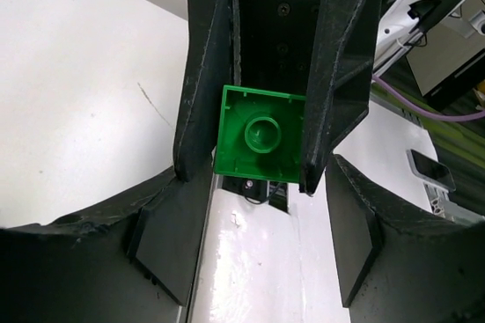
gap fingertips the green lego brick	0.029 m
